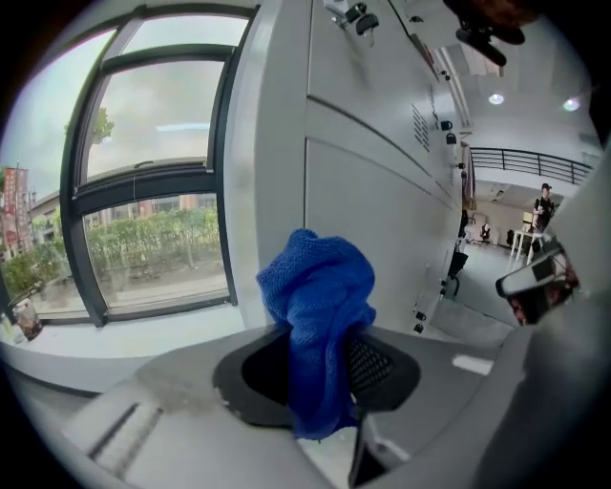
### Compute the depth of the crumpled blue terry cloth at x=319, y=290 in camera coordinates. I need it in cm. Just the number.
7.8

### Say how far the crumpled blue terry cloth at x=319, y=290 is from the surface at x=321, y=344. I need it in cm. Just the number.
3.5

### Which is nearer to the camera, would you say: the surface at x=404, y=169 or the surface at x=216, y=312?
surface at x=404, y=169

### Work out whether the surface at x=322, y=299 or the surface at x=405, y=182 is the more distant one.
surface at x=405, y=182

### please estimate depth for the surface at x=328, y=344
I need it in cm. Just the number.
7.8

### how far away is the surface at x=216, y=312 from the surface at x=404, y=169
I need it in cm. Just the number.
92.2

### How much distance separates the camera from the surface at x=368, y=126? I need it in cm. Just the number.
8.7

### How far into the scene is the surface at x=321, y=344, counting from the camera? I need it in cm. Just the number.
7.8

